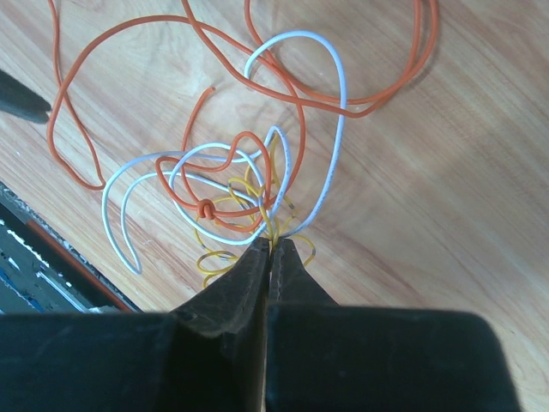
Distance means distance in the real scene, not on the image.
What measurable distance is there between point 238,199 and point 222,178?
0.044ft

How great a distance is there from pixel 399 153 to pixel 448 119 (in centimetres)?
2.1

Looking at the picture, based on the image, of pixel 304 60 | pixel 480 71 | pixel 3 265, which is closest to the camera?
pixel 480 71

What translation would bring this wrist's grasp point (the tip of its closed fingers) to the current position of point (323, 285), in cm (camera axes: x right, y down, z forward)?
(2.7, 2.3, 3.6)

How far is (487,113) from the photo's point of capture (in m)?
0.122

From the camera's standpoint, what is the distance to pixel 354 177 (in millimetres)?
152

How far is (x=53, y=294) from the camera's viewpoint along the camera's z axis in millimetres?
302

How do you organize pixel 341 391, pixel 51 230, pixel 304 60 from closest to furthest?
pixel 341 391 < pixel 304 60 < pixel 51 230

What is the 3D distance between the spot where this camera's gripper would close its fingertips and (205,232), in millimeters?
58

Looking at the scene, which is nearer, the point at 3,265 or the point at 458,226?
the point at 458,226

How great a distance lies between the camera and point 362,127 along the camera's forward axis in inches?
5.57

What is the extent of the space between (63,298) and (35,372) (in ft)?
1.020

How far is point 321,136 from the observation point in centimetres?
15.0

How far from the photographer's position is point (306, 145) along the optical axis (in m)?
0.155

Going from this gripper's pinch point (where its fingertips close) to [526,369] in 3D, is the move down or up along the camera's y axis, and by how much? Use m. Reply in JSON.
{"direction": "down", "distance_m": 0.055}

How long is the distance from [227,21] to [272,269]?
3.92 inches

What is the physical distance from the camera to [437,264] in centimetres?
15.5

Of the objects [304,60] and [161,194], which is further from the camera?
[161,194]

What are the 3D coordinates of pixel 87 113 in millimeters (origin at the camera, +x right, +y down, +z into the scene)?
(-101, -50, 199)

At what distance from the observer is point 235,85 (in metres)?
0.156

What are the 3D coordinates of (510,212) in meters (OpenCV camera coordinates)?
(0.087, 0.002, 0.133)

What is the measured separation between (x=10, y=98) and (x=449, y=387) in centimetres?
8.4

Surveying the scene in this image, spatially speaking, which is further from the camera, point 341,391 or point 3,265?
point 3,265

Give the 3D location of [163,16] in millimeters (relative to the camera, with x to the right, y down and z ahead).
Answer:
(-47, -80, 155)

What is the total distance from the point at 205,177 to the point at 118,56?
0.227 feet

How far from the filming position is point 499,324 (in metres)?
0.154

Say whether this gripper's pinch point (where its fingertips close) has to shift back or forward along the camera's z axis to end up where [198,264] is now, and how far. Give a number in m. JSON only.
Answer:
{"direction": "forward", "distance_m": 0.066}
